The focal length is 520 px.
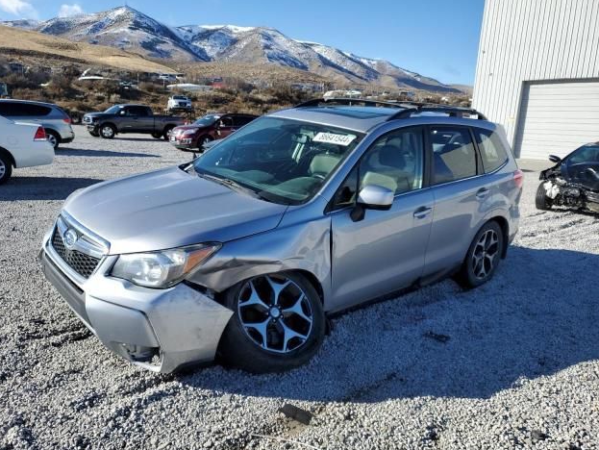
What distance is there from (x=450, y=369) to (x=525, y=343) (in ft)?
2.84

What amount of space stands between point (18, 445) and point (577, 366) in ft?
11.7

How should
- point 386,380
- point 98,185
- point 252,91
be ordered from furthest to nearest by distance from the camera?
1. point 252,91
2. point 98,185
3. point 386,380

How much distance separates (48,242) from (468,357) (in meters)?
3.16

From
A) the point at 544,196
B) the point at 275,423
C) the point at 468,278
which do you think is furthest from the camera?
the point at 544,196

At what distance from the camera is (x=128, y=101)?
47.0 m

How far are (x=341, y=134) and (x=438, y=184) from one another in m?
1.02

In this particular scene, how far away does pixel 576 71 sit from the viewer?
59.1ft

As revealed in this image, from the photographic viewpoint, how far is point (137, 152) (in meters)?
17.3

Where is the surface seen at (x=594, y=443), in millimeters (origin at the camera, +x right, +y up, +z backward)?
(1635, -1212, -2862)

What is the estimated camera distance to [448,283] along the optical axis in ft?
17.2

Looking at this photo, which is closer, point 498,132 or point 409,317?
point 409,317

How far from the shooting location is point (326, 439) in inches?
108

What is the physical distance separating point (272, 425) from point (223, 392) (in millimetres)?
413

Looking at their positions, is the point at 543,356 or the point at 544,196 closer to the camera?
the point at 543,356

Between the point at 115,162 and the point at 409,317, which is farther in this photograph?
the point at 115,162

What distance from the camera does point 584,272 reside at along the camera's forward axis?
5.92m

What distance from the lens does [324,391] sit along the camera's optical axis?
3201 millimetres

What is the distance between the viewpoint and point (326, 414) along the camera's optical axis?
117 inches

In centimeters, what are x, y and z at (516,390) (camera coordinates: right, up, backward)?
(141, -107, -334)

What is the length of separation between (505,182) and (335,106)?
73.7 inches

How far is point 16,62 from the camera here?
223 ft

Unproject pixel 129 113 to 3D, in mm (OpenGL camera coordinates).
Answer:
(-7691, 5020, -23387)
